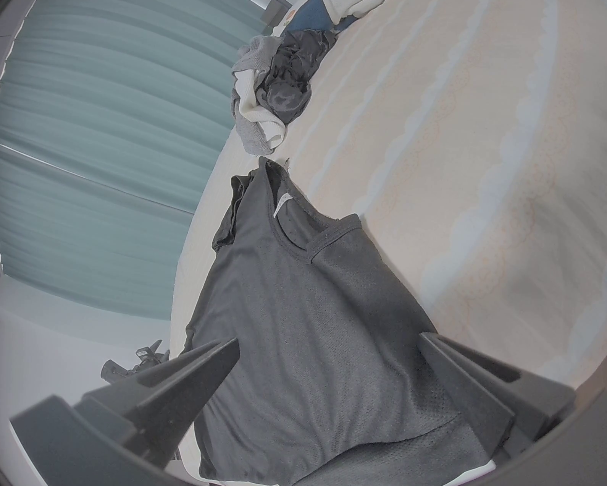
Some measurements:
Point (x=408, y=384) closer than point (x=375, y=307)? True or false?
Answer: true
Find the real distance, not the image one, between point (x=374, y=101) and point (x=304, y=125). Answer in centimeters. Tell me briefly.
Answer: They're about 13.4 cm apart.
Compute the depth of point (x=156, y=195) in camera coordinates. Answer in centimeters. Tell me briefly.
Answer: Somewhere near 143.8 cm.
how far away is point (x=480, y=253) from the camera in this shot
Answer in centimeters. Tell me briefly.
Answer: I'd say 7.5 cm.
